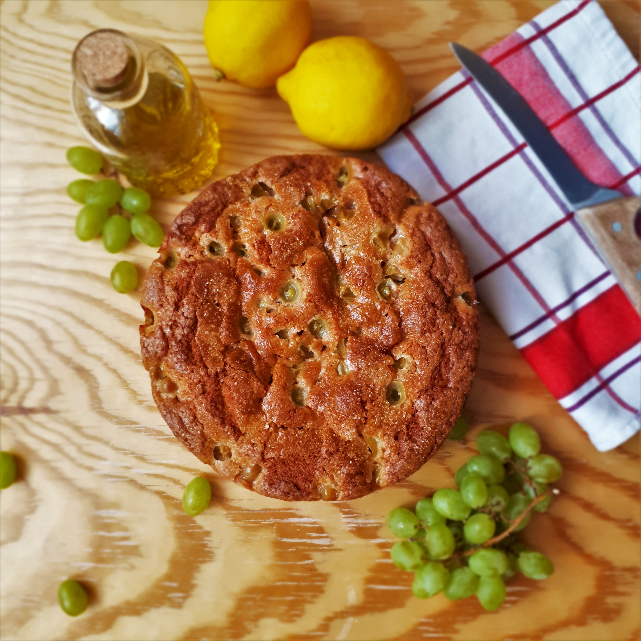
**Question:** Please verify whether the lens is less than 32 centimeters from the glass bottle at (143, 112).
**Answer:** no

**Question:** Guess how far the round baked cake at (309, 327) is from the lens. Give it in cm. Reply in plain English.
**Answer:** The camera is separated from the round baked cake at (309, 327) by 49.1 centimeters.

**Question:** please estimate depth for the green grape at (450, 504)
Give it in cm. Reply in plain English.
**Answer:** The green grape at (450, 504) appears at a camera distance of 50.6 centimeters.

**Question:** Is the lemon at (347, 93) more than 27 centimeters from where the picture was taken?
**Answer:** yes

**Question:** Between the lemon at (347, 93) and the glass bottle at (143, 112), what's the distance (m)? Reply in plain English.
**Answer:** A string stretched from the lemon at (347, 93) to the glass bottle at (143, 112) would measure 0.130 meters.

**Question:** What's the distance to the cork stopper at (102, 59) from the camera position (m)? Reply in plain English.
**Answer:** The cork stopper at (102, 59) sits 0.444 meters from the camera.

